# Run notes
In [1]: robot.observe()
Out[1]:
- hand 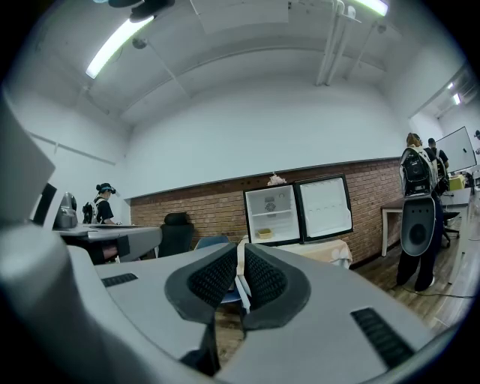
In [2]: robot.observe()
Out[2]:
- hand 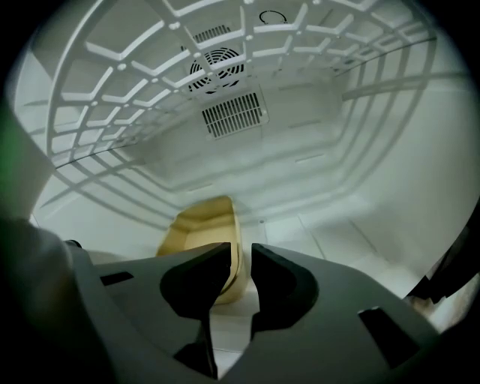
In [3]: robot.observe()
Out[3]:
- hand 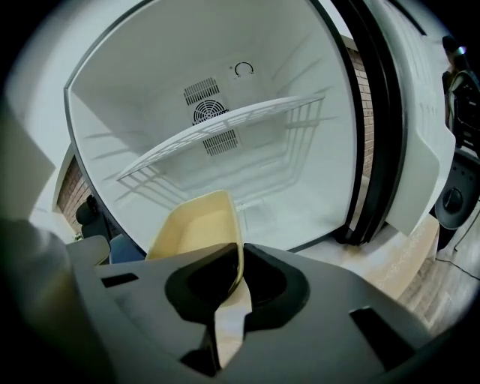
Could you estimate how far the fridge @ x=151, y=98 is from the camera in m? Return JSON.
{"answer_m": 0.219}
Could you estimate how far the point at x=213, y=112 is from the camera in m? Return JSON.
{"answer_m": 0.254}
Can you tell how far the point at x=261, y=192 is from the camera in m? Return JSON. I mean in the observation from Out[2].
{"answer_m": 0.213}
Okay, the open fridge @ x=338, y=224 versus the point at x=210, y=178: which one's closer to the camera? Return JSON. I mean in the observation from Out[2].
{"answer": "open fridge @ x=338, y=224"}
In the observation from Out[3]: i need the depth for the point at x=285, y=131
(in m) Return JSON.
{"answer_m": 0.273}
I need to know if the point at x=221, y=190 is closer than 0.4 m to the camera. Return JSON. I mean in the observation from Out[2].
{"answer": true}
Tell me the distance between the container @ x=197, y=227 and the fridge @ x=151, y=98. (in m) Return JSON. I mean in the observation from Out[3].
{"answer_m": 0.372}
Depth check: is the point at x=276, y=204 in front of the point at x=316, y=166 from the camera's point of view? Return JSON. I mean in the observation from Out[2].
{"answer": false}
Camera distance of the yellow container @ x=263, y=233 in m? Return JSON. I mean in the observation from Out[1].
{"answer_m": 0.973}
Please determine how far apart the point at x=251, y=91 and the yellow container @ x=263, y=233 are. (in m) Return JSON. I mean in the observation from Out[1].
{"answer_m": 1.929}
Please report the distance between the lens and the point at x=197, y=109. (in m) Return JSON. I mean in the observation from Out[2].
{"answer_m": 0.154}
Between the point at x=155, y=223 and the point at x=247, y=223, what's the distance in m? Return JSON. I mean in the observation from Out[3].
{"answer_m": 0.213}
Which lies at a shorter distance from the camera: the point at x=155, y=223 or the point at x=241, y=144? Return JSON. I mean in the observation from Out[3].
{"answer": "point at x=155, y=223"}
